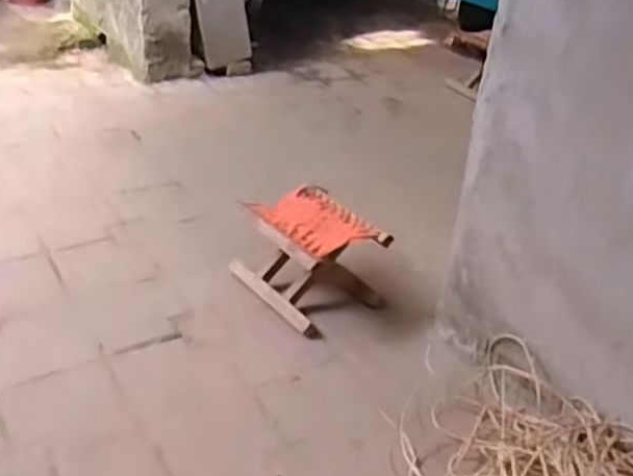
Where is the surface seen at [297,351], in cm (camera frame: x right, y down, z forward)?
(-3.9, 23.0, 148.1)

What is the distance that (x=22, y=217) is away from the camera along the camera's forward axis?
1.805 meters

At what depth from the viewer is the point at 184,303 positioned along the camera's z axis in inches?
62.58

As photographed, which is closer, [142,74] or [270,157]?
[270,157]

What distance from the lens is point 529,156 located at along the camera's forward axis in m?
1.237

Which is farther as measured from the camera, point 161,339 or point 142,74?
point 142,74

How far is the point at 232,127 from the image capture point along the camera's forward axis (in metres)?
2.388

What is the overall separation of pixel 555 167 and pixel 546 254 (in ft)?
0.542

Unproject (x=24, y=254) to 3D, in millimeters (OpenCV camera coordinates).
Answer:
(-671, 38, 1682)

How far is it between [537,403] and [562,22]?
2.194ft

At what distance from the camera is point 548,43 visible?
3.790 ft

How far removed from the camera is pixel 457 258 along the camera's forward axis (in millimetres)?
1456

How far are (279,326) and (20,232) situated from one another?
2.259 feet

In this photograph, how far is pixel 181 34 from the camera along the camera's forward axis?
2813 mm

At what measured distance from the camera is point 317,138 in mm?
2347

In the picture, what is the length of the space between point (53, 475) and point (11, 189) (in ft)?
3.290

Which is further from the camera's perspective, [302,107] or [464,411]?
[302,107]

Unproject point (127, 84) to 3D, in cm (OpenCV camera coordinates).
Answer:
(-72.4, -58.7, 278.9)

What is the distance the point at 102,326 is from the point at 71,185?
24.77 inches

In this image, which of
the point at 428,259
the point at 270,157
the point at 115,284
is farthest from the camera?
the point at 270,157

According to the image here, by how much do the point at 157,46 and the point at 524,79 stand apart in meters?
1.878

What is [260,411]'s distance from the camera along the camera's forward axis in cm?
132.8

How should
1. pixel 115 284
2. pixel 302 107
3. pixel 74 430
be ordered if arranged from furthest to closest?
pixel 302 107
pixel 115 284
pixel 74 430
